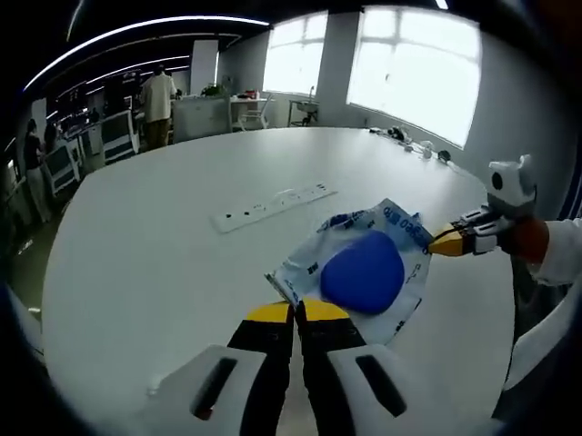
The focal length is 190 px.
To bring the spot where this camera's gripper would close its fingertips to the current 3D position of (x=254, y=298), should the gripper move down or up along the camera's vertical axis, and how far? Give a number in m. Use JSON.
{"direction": "down", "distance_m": 0.048}

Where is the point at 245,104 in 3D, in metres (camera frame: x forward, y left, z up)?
(2.789, 0.865, 1.916)

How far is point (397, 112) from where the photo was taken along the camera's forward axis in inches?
75.89

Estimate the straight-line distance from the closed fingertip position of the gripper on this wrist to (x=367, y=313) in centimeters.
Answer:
6.8

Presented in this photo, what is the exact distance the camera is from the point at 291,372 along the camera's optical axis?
14.3cm

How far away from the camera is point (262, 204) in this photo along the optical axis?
1.198 feet

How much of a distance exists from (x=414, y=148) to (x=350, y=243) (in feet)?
4.660

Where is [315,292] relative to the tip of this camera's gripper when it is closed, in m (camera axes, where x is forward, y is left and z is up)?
(0.013, -0.017, -0.007)

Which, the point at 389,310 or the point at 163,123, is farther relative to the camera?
the point at 163,123

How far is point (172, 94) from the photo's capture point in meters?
1.639

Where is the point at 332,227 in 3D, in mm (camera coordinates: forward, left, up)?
(187, -35, -11)

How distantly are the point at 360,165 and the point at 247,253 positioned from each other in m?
0.508

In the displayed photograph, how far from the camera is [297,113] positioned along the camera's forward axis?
9.604 feet

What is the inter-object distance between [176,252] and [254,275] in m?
0.127

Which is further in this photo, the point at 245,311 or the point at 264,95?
the point at 264,95

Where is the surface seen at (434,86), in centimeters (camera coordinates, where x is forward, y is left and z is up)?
(140.2, -160.4, 151.1)

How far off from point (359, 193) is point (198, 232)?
1.200 feet

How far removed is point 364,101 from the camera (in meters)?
2.211

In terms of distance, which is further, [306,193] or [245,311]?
[306,193]

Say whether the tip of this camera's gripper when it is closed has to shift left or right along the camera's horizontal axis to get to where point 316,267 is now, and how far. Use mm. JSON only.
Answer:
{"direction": "right", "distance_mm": 19}

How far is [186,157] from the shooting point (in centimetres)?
52.4

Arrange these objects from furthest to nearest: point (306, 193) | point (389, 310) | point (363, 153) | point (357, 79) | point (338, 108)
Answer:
point (338, 108) → point (357, 79) → point (363, 153) → point (306, 193) → point (389, 310)

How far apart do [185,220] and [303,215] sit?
0.713 ft

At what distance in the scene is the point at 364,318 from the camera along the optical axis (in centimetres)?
13.2

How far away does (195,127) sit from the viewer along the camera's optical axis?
113.0 centimetres

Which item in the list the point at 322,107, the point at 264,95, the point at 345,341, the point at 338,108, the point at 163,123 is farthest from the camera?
the point at 264,95

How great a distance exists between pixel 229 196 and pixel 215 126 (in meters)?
1.129
